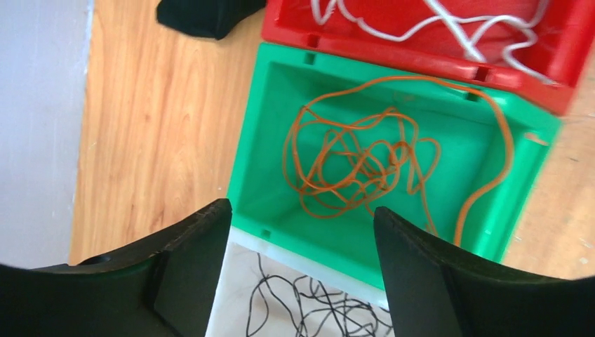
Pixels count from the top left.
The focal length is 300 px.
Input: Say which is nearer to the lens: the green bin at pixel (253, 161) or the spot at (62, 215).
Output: the green bin at pixel (253, 161)
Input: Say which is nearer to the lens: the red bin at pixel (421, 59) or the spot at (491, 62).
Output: the red bin at pixel (421, 59)
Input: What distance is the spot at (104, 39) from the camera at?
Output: 32.8 centimetres
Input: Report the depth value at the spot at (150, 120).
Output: 32.0 centimetres
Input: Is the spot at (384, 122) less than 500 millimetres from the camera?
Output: yes
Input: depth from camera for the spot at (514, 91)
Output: 14.4 centimetres
